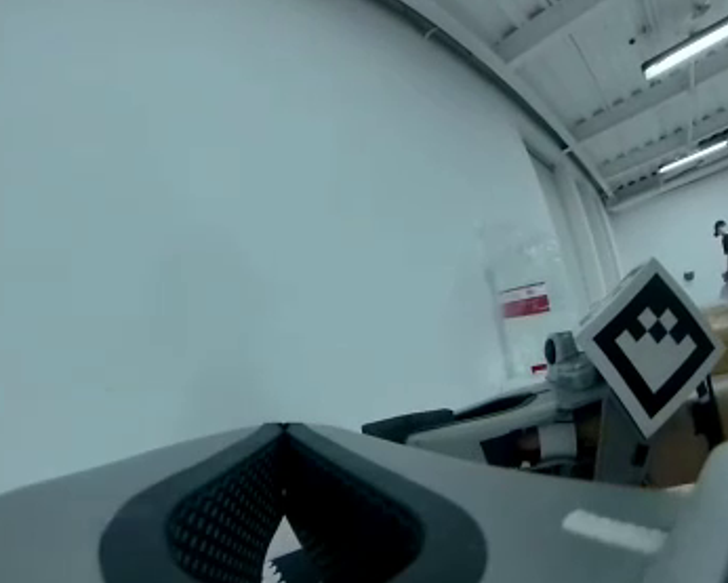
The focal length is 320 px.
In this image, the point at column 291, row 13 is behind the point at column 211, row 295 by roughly 35.2 centimeters.
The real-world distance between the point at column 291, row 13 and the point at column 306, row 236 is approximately 86.7 centimeters.
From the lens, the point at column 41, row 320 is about 31.5 centimeters away.
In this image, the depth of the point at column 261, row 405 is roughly 53.6 centimeters.
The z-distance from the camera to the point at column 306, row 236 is 68.4 centimeters.
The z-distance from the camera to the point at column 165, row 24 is 54.4 centimeters.
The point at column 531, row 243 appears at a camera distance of 107.4 centimeters.
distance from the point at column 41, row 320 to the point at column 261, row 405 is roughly 39.9 centimeters
